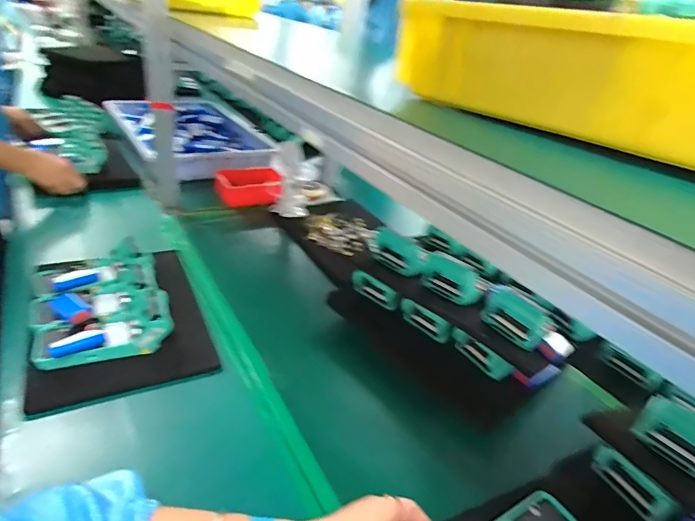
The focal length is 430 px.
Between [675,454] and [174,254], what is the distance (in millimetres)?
851

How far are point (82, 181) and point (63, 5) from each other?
170.0 centimetres

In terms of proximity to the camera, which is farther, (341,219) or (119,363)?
(341,219)

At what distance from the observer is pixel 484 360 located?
2.249 ft

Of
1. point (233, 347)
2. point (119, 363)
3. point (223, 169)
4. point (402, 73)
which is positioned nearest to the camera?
point (402, 73)

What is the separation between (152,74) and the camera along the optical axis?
2.977ft

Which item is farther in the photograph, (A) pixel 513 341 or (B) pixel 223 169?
(B) pixel 223 169

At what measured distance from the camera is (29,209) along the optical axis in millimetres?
972

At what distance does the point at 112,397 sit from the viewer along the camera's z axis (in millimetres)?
551

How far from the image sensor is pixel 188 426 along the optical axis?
0.58 metres

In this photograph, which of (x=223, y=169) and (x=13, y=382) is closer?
(x=13, y=382)

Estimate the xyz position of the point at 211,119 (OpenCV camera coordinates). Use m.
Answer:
(-0.453, -0.467, 1.399)

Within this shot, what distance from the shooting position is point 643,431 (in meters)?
0.52

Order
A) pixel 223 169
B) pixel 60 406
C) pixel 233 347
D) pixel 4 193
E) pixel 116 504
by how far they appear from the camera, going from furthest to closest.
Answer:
pixel 223 169, pixel 4 193, pixel 233 347, pixel 60 406, pixel 116 504

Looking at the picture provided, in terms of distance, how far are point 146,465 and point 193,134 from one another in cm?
106.1

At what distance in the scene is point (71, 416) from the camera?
1.721 ft

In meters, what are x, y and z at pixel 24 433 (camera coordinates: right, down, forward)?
(-0.390, 0.209, 0.499)

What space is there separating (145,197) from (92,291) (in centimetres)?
44.1

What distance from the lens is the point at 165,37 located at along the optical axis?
32.44 inches

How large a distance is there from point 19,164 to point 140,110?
556 millimetres

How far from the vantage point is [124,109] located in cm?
129.5

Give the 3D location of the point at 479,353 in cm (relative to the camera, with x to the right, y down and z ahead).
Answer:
(20.7, 14.7, 68.8)

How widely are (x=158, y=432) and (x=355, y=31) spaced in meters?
1.07
